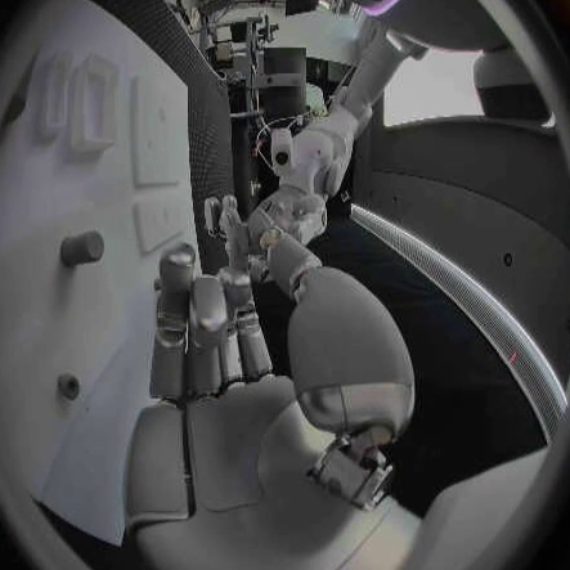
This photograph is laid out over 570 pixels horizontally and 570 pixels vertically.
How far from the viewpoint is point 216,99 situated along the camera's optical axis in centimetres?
36.9

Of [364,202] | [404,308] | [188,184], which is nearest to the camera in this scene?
[188,184]

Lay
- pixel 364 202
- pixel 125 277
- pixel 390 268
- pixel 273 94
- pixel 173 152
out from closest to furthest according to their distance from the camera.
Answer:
pixel 125 277 → pixel 173 152 → pixel 273 94 → pixel 390 268 → pixel 364 202

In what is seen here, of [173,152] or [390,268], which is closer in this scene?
[173,152]

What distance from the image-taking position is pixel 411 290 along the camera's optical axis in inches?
52.05

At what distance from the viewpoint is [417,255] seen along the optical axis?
1514 millimetres

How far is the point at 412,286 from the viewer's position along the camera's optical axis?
4.443 ft

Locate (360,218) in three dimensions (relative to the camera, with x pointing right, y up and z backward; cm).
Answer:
(125.8, 87.3, -262.8)

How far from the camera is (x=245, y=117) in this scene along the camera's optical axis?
0.953 metres

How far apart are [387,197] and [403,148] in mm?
552

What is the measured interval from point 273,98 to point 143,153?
4.070ft

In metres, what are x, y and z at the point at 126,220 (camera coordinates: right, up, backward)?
(-0.166, 0.054, -0.130)

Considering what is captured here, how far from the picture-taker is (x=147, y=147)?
0.141 m

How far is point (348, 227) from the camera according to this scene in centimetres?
259.0

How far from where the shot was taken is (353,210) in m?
2.840

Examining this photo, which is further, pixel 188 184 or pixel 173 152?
pixel 188 184

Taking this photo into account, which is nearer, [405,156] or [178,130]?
[178,130]

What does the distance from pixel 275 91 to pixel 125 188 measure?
1289 mm

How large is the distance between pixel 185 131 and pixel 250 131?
4.392 feet

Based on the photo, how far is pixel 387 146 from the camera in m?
1.620

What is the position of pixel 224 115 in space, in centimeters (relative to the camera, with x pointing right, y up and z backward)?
(-20.4, 47.5, -46.7)

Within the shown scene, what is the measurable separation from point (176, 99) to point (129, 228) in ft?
0.644

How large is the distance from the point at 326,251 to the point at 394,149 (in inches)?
51.24
